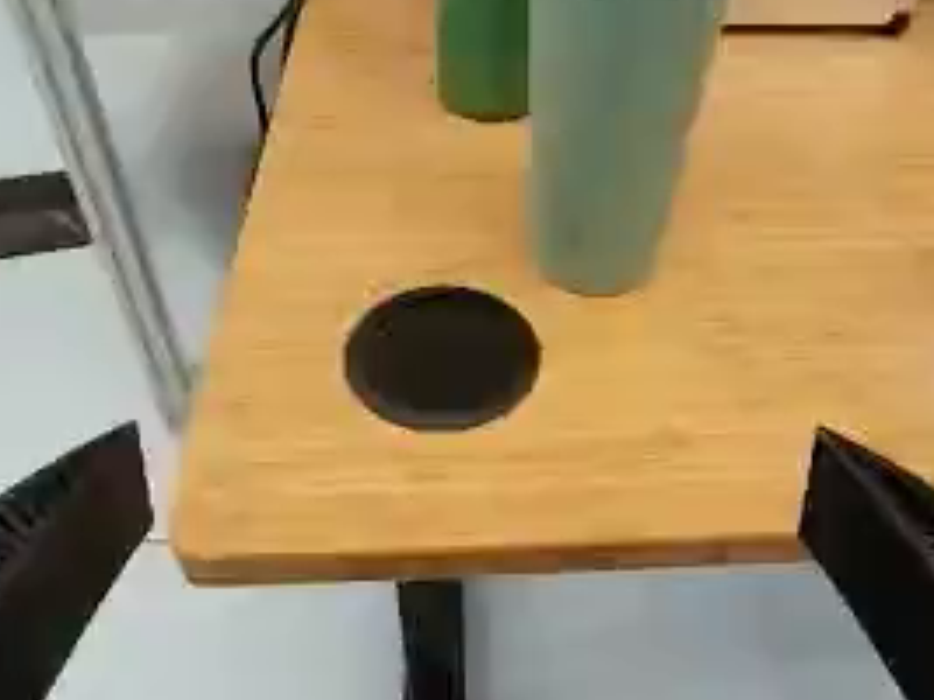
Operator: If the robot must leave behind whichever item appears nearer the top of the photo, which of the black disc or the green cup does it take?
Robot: the black disc
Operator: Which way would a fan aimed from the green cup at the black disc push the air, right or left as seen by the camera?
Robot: left
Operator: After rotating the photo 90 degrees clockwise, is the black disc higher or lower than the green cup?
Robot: higher
